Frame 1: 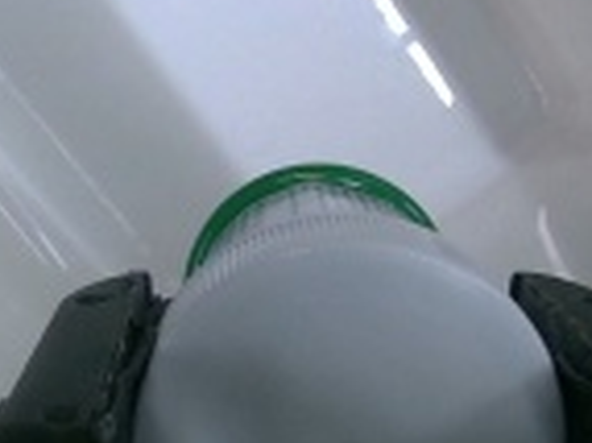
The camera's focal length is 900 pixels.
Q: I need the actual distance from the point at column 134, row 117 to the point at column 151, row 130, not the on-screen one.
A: around 6 millimeters
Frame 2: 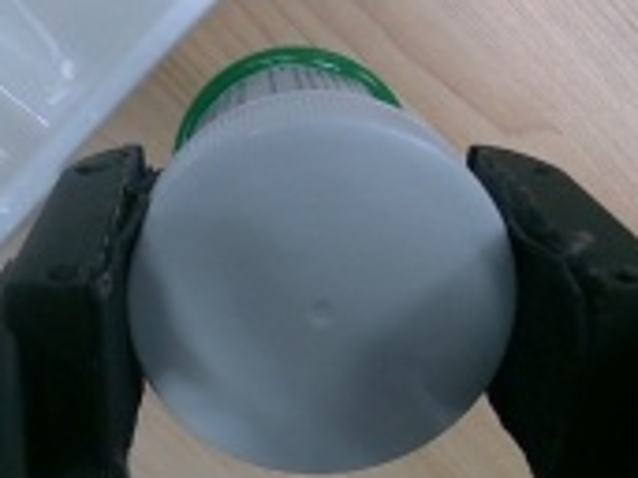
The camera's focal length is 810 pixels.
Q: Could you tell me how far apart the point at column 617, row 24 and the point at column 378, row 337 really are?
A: around 222 millimeters
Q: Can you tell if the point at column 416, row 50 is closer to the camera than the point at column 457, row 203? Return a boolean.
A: false
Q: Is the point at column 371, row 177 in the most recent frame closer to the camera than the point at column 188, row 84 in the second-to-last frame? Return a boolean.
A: true
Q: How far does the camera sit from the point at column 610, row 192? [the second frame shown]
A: around 290 millimeters
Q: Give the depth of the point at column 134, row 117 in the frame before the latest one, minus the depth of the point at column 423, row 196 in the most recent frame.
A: 182 millimeters
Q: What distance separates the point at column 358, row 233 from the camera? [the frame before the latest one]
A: around 84 millimeters
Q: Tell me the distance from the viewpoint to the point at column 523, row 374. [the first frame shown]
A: around 83 millimeters
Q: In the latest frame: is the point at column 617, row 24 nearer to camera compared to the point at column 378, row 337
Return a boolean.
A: false
